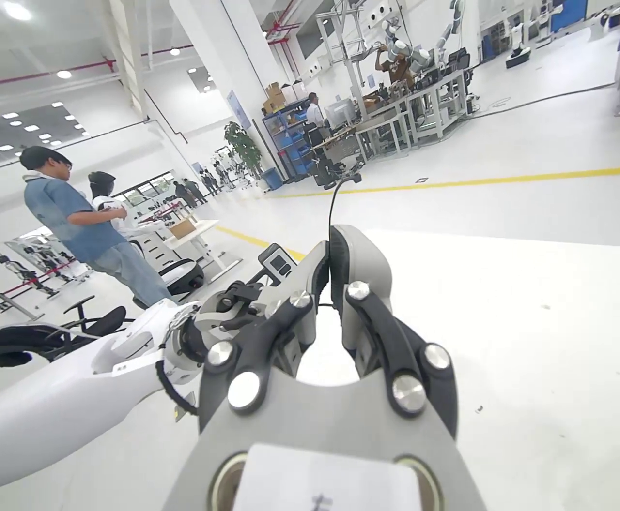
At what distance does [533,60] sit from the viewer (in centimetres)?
470.6

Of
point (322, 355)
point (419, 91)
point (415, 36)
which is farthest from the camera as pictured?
point (415, 36)

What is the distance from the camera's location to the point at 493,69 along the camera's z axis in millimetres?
5042

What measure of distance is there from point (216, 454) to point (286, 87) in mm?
6188

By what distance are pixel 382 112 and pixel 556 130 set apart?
8.093 feet

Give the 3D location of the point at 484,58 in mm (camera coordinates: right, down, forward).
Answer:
(3720, -4309, 5162)

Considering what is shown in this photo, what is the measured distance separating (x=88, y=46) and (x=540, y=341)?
8.62 metres

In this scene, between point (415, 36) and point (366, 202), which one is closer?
point (366, 202)

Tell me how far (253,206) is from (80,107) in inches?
202.95

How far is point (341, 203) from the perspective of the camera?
3090 millimetres

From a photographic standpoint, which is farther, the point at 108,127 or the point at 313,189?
the point at 108,127

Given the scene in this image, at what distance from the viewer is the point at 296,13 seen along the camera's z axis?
598.5 cm

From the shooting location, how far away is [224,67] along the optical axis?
4613mm

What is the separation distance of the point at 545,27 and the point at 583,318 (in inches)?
306.29

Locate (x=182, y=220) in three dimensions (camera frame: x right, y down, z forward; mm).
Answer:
(-1795, -222, 2644)

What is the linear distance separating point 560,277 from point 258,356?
21.50 inches

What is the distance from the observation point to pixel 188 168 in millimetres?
6530

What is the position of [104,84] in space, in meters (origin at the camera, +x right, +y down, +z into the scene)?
(-5.899, -4.068, 5.679)

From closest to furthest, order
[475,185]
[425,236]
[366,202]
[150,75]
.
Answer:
[425,236], [475,185], [366,202], [150,75]

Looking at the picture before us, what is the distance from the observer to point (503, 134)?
275.8cm

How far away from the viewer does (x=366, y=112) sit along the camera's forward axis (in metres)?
4.18

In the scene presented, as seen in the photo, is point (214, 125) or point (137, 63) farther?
point (214, 125)

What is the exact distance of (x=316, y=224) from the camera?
283.8cm
